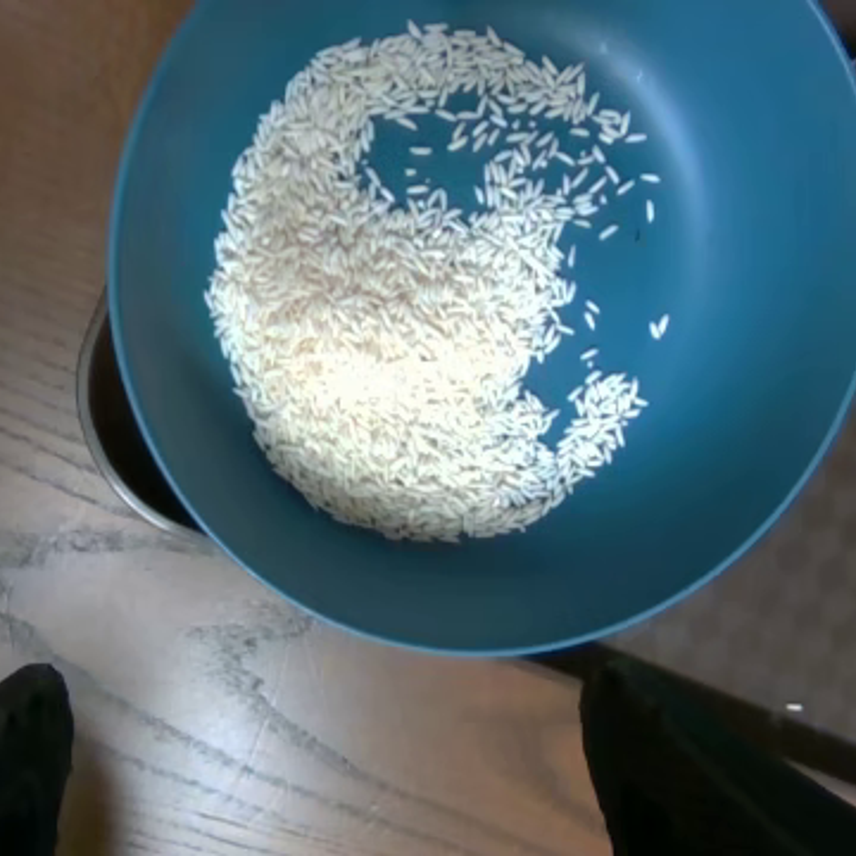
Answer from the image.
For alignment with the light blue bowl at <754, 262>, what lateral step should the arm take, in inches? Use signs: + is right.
+5.0

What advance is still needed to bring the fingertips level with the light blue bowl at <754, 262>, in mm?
156

